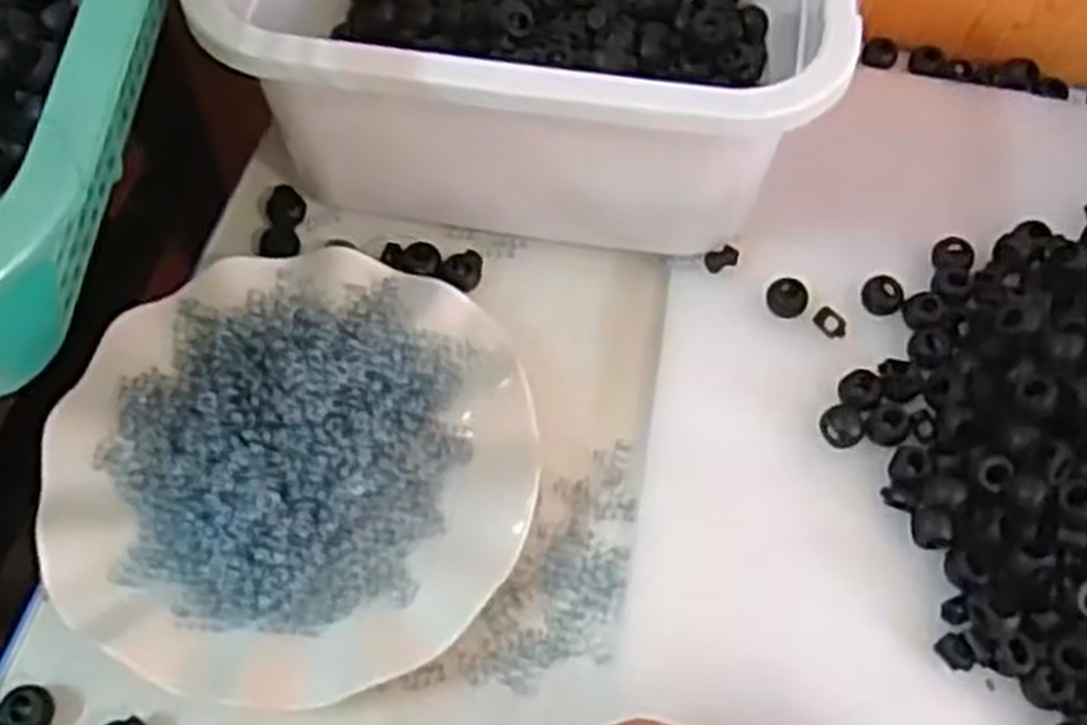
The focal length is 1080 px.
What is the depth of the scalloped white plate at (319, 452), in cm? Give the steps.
Endpoints: (39, 477), (540, 477)
True span ~ 19.1 cm
Apparent span = 540 - 39 = 501 px
Distance = focal length * true span / apparent span = 1080 * 19.1 / 501 = 41.2 cm
